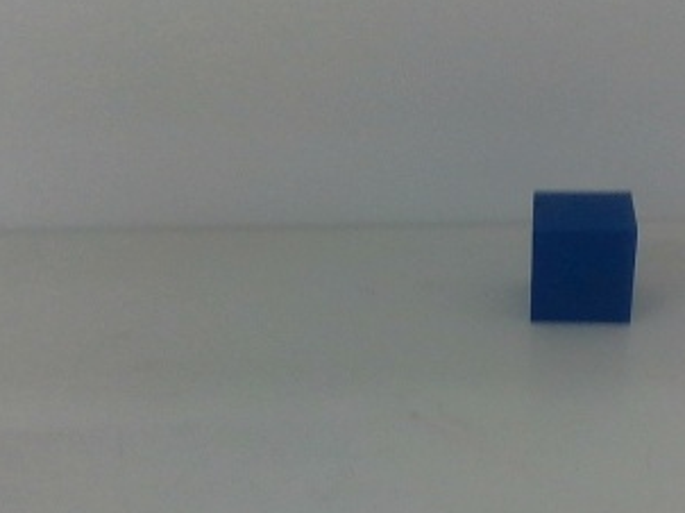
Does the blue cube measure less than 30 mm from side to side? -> No.
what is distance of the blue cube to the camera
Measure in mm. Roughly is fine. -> 498
